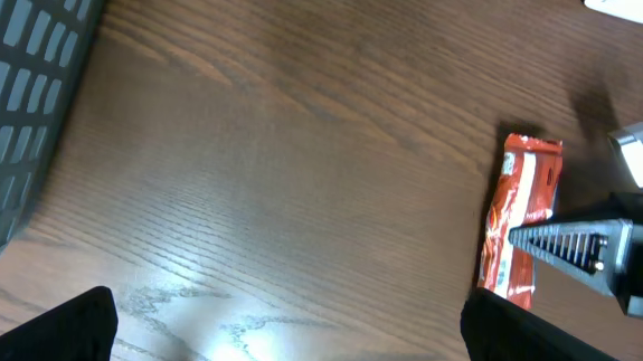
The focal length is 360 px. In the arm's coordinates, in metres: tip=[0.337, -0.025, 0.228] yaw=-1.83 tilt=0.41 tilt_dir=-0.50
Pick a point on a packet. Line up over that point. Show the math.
Packet: at (522, 202)
Where the gripper would land: (259, 200)
Offset right in the picture ~ 0.235 m
Offset up in the picture ~ 0.002 m
Picture right, in the arm's axes = (cos(yaw), sin(yaw)) = (cos(-1.83), sin(-1.83)) = (-0.256, -0.967)
Picture up, in the arm's axes = (-sin(yaw), cos(yaw)) = (0.967, -0.256)
Move = offset right * picture right + offset up * picture up = 0.235 * (-0.256, -0.967) + 0.002 * (0.967, -0.256) = (-0.058, -0.228) m
New position = tip + move = (0.337, -0.025) + (-0.058, -0.228) = (0.279, -0.253) m
Distance to move = sqrt((-0.058)**2 + (-0.228)**2) = 0.235 m
Lined up to begin with (within 0.02 m)? 0.235 >= 0.02, so no
